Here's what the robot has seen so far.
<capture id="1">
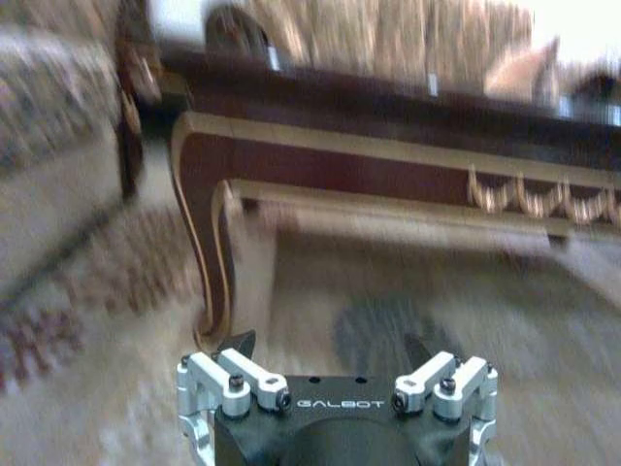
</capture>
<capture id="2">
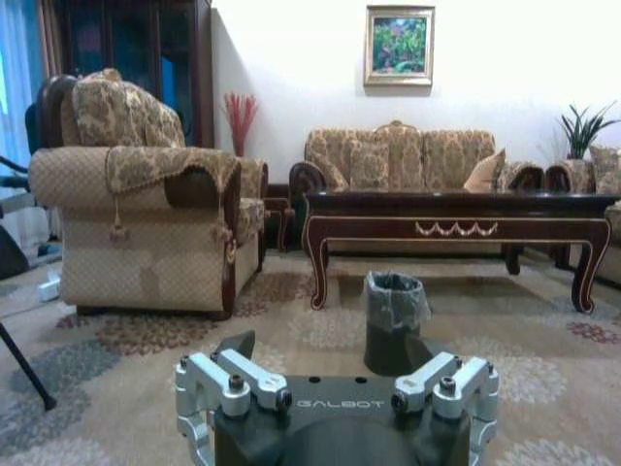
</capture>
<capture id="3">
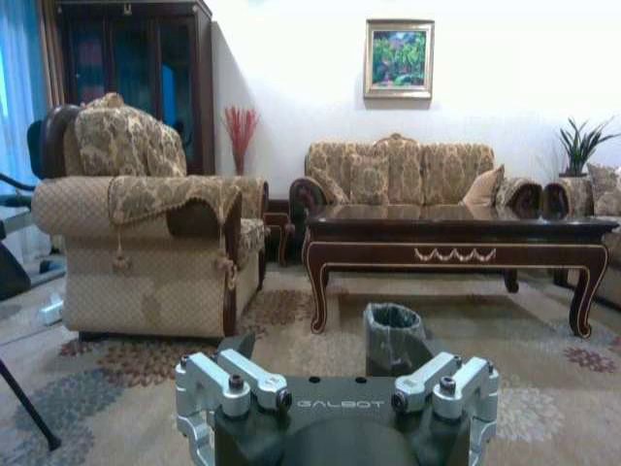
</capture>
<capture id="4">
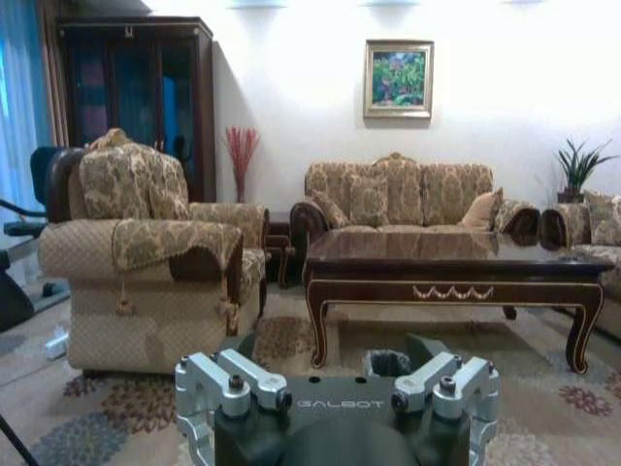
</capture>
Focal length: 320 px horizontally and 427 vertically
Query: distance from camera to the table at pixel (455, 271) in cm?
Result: The distance from the camera to the table at pixel (455, 271) comes out to 176.1 centimeters.
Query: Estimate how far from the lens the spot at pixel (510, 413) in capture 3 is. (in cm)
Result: The distance from the camera to the spot at pixel (510, 413) in capture 3 comes out to 121.4 centimeters.
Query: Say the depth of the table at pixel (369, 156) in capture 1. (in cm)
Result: The table at pixel (369, 156) in capture 1 has a depth from the camera of 64.9 centimeters.
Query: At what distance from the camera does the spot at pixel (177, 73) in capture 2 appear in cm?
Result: The picture puts the spot at pixel (177, 73) in capture 2 at a depth of 339.3 centimeters.
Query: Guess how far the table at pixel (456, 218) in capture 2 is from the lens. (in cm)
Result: Seen from the camera, the table at pixel (456, 218) in capture 2 lies at a depth of 172.6 centimeters.
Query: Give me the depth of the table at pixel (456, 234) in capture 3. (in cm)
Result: From where the picture was taken, the table at pixel (456, 234) in capture 3 is about 173.6 centimeters away.
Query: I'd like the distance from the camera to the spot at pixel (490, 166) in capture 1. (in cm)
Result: The spot at pixel (490, 166) in capture 1 sits 66.7 centimeters from the camera.
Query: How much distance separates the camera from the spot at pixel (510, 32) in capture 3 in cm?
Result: The camera is separated from the spot at pixel (510, 32) in capture 3 by 348.5 centimeters.
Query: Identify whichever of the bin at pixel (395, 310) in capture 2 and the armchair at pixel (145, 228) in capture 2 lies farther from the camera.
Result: Between the bin at pixel (395, 310) in capture 2 and the armchair at pixel (145, 228) in capture 2, the object deeper in the scene is the armchair.
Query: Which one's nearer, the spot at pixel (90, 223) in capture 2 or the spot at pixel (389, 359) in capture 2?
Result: Looking at the spot at pixel (90, 223) in capture 2 and the spot at pixel (389, 359) in capture 2, what sits nearer the lens is the spot at pixel (389, 359) in capture 2.
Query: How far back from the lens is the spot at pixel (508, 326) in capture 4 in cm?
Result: Seen from the camera, the spot at pixel (508, 326) in capture 4 lies at a depth of 236.1 centimeters.
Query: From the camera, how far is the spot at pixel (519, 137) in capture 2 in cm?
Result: The camera is separated from the spot at pixel (519, 137) in capture 2 by 359.8 centimeters.
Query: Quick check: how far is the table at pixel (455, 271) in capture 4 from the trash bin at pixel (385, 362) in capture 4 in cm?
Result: The distance of the table at pixel (455, 271) in capture 4 from the trash bin at pixel (385, 362) in capture 4 is about 64.7 centimeters.
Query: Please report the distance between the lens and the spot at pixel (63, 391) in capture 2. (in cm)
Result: The spot at pixel (63, 391) in capture 2 sits 111.0 centimeters from the camera.
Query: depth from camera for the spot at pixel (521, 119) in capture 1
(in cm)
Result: From the lens, the spot at pixel (521, 119) in capture 1 is about 62.2 centimeters away.
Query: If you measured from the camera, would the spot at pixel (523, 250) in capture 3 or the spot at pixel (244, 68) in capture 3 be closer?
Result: Of the spot at pixel (523, 250) in capture 3 and the spot at pixel (244, 68) in capture 3, the one in front from the camera's view is the spot at pixel (523, 250) in capture 3.
